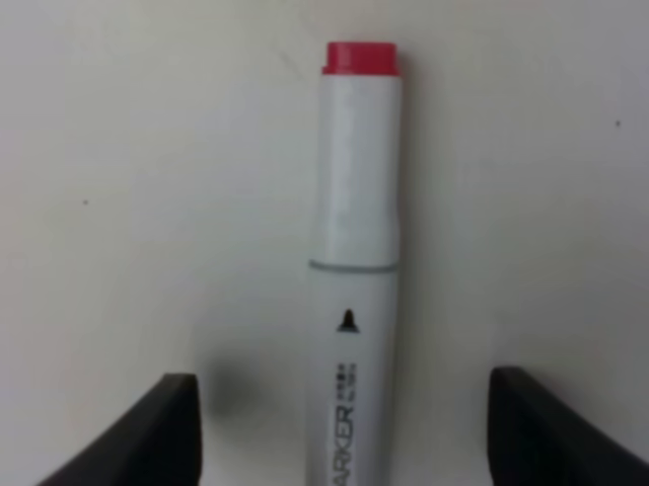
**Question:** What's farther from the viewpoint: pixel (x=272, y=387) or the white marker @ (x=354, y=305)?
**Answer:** Pixel (x=272, y=387).

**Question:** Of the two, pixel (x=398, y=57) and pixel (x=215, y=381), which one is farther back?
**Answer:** Pixel (x=215, y=381).

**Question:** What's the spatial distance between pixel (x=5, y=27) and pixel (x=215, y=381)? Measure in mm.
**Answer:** 81 millimetres.

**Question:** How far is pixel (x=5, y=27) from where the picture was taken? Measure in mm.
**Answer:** 117 millimetres.

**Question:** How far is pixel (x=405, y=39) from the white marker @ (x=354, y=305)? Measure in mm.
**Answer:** 48 millimetres.

